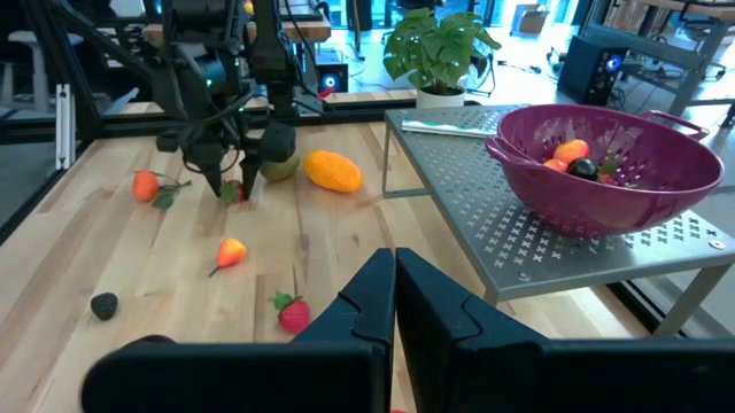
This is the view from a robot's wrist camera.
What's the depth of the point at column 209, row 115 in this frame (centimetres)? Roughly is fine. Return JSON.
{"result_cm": 43}
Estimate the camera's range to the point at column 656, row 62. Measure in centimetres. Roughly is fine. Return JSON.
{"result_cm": 304}
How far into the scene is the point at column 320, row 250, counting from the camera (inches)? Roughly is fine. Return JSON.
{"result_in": 19}
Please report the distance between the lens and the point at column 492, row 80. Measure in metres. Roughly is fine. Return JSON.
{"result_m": 3.50}
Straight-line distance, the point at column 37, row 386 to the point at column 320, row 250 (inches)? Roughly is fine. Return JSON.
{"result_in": 12}
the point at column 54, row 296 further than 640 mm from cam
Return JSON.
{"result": false}
